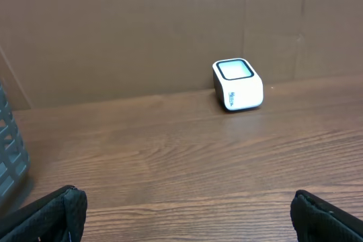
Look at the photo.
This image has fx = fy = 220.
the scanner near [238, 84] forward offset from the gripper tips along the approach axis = 384 mm
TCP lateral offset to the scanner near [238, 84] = Right by 108 mm
